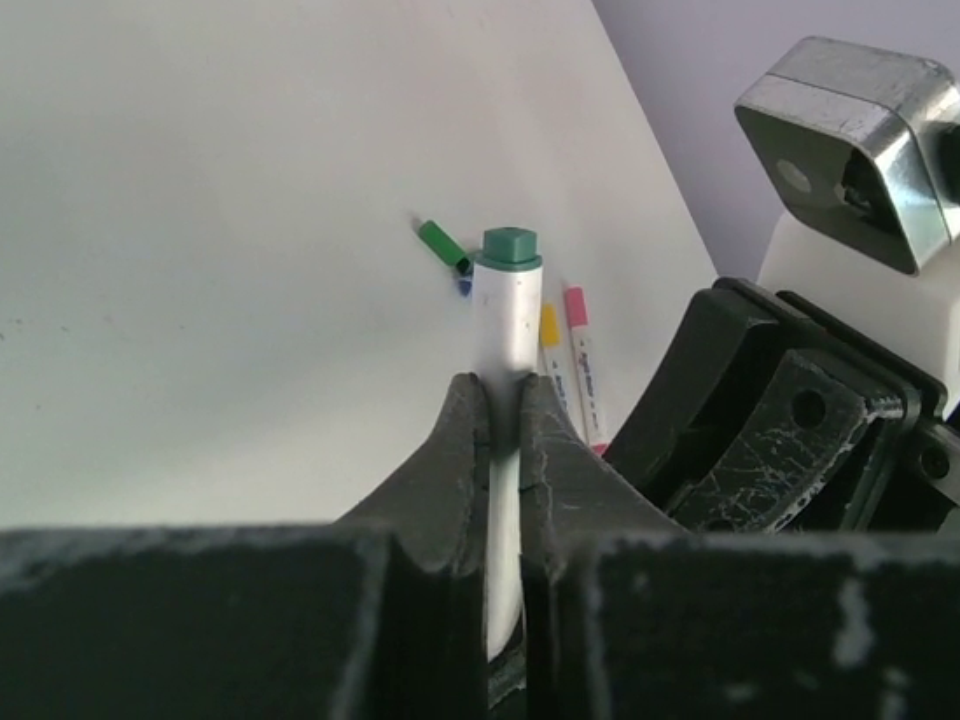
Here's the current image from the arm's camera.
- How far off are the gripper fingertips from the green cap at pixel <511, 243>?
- 3.7 cm
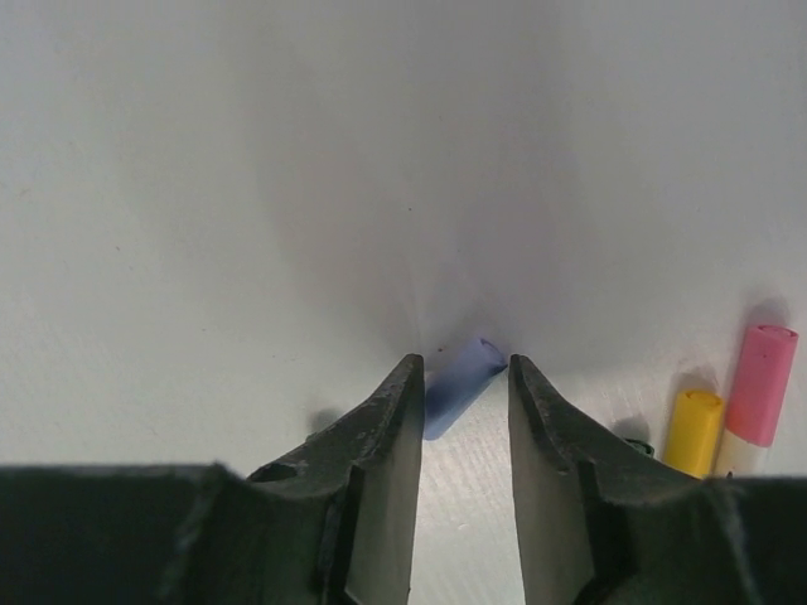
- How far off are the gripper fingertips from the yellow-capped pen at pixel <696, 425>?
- 6.4 cm
